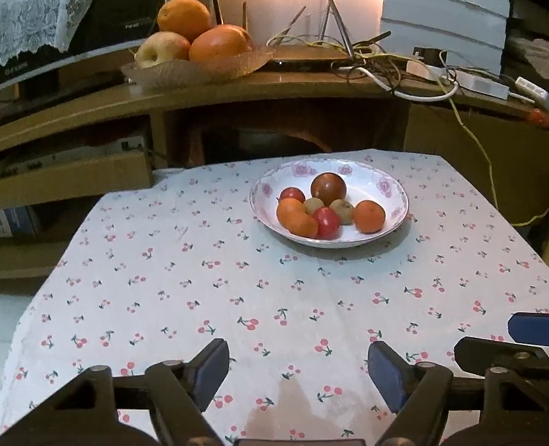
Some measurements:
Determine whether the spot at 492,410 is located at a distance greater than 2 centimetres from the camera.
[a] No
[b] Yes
b

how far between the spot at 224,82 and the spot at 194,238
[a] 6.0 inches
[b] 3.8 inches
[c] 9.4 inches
c

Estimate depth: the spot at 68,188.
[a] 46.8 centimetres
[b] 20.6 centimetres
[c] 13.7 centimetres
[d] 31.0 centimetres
a

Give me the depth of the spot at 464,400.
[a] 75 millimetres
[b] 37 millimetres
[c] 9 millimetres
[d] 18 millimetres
a

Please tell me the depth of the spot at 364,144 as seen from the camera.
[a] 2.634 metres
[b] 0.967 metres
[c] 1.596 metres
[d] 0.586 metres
d

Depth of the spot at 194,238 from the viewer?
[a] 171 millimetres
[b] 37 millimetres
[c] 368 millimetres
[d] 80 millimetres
c

